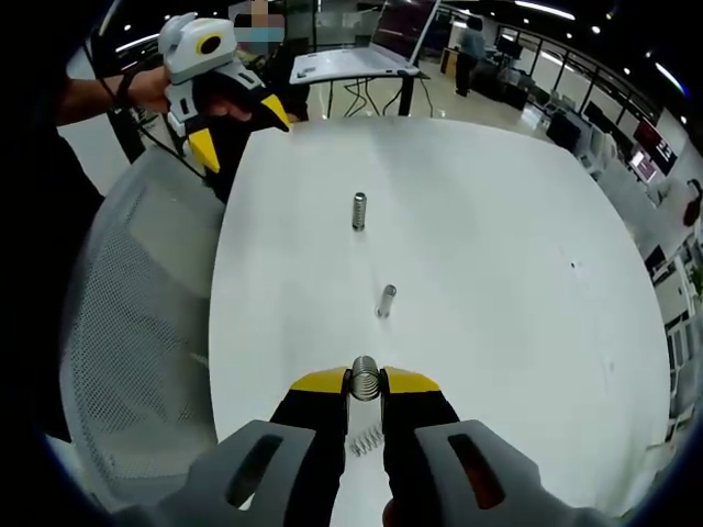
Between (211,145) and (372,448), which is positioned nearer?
(211,145)

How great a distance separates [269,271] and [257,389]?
14.1cm

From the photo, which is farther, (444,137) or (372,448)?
(444,137)

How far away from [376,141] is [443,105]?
293.6 centimetres

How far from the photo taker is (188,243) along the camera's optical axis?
272 mm

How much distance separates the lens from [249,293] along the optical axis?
25.8 cm

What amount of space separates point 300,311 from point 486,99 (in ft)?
15.912

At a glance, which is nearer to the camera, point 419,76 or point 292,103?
point 419,76

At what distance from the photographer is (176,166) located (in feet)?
0.780

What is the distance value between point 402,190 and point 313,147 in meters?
0.207

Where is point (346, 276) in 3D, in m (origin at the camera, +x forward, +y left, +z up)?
(0.274, 0.016, -0.009)

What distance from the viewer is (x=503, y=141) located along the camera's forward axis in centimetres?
50.5

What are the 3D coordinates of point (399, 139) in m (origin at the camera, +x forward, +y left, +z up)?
(0.438, -0.083, 0.274)

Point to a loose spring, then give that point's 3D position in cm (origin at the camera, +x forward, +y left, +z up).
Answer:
[367,440], at (18.4, -0.7, -17.0)

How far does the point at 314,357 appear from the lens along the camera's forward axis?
0.226m

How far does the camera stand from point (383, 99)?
2322 millimetres

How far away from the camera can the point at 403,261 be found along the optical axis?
286 millimetres

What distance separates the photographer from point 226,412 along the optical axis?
0.186m
